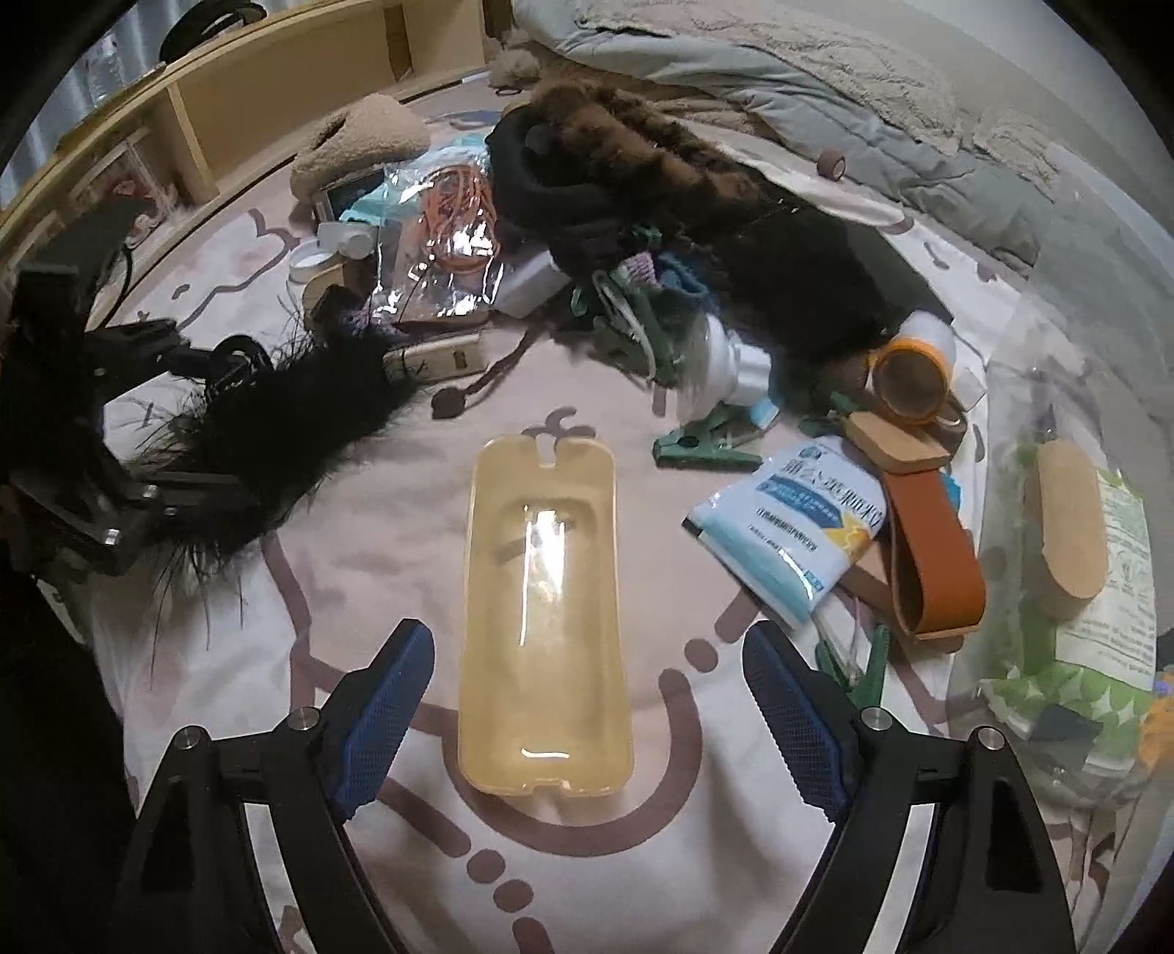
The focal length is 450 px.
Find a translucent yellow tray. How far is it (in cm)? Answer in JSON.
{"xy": [547, 616], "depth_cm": 17.1}
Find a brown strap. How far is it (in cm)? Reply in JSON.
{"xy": [932, 579], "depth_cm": 13.9}
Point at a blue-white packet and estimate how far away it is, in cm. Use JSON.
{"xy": [793, 529], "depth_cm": 17.3}
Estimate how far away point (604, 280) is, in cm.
21.4
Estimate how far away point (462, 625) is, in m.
0.168
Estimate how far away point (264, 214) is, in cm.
33.1
